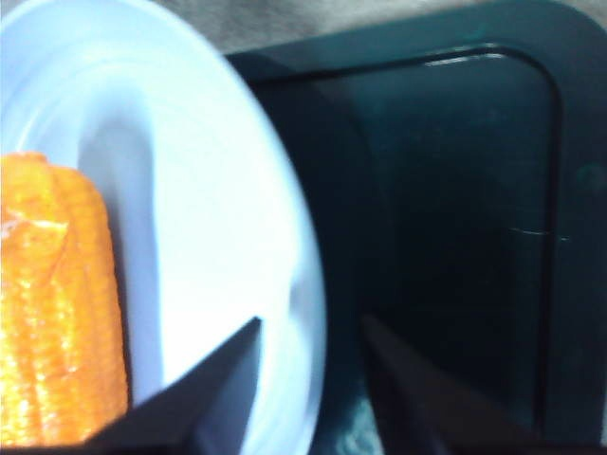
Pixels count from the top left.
[request] Cutting the print down the middle and keeping only the left piece, would you still have most of the orange-yellow corn at pixel (57, 303)?
[reply] Yes
[request] Should a planner that only sees the right half of the picture be able to grasp the light-blue plate at pixel (209, 190)?
[reply] No
[request] Sliding the orange-yellow corn at pixel (57, 303) straight sideways out of the frame, which way is the shorter trip, right or left?
[reply] Left
[request] In an unaltered print of this photo, which half, right or left, should you tell a friend to check for the part of the light-blue plate at pixel (209, 190)?
[reply] Left
